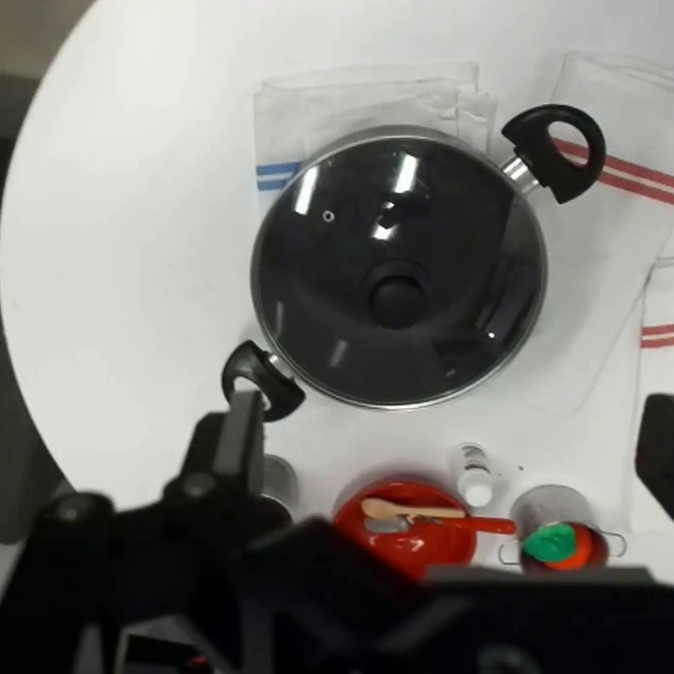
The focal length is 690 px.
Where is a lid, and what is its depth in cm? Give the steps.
Location: (328, 281)
Endpoints: (316, 389), (480, 156)
Apparent size = sqrt((480 - 316)**2 + (389 - 156)**2) = 285 px
Real size ~ 24.6 cm
Distance = focal length * real size / apparent size = 690 * 24.6 / 285 = 59.6 cm
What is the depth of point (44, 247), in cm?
72.8
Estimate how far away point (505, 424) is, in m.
0.773
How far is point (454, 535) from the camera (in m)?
0.807
